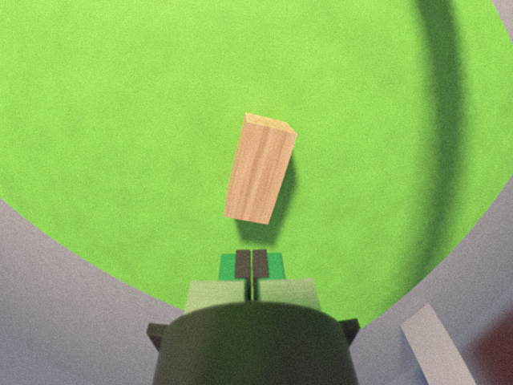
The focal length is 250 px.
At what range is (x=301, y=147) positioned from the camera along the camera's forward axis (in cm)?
27.9

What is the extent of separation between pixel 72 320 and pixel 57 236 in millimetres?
2196

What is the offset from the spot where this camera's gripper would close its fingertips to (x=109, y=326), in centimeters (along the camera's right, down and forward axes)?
(-123.5, 108.9, 152.6)

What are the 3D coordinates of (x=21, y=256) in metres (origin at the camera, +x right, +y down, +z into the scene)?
(-1.821, 0.493, 1.282)

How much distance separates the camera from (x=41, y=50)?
190 millimetres

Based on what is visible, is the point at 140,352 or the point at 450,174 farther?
the point at 140,352

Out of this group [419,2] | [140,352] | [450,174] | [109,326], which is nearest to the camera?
[419,2]

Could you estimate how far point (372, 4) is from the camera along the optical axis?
203mm

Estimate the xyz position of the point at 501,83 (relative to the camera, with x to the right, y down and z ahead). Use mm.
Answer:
(402, -178, 241)

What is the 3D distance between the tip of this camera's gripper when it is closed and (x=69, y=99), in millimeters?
285

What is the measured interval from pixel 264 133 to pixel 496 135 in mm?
416

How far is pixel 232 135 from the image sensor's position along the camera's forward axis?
267 millimetres

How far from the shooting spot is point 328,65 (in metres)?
0.237

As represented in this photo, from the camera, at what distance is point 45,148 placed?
0.817 feet

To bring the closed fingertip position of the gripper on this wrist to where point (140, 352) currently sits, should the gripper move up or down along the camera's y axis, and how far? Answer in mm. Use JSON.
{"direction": "down", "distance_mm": 1489}

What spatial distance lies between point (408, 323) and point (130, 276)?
8.341 ft

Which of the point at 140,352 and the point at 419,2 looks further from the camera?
the point at 140,352

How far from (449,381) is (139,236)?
245.8 cm

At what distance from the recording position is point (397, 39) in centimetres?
22.2

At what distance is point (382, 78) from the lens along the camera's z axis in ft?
0.803

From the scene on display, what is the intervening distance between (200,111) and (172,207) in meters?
0.125

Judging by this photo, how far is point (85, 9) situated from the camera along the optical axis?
0.181 meters

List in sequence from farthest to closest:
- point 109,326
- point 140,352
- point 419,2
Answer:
point 140,352 > point 109,326 > point 419,2

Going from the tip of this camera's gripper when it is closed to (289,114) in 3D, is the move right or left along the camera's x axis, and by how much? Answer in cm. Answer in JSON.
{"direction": "right", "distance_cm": 3.9}

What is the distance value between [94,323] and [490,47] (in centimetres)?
263.3

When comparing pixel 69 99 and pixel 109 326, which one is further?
pixel 109 326

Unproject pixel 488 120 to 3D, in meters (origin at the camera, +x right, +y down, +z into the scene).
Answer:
(0.374, -0.117, 0.270)
